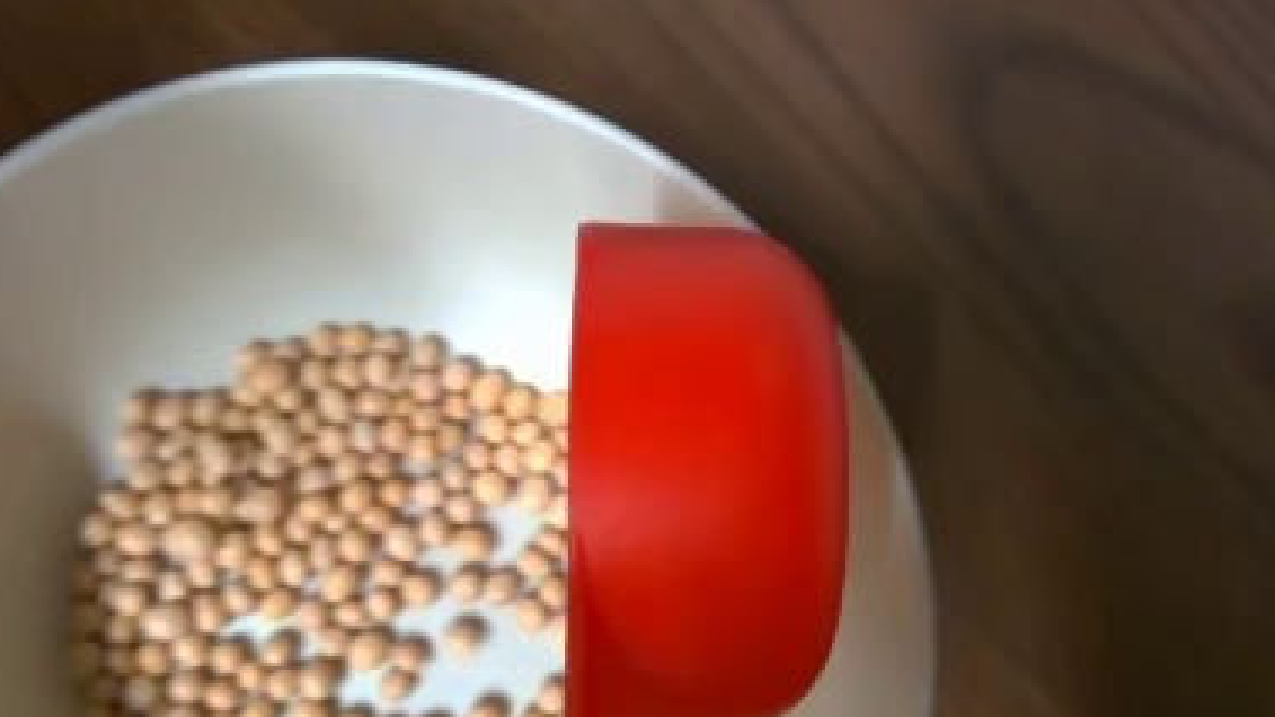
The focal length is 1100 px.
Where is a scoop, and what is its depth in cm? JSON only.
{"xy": [711, 421], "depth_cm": 9.7}
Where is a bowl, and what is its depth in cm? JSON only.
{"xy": [282, 197], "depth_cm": 18.2}
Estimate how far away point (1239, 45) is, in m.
0.301
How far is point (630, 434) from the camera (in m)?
0.097
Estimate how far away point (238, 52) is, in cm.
25.9
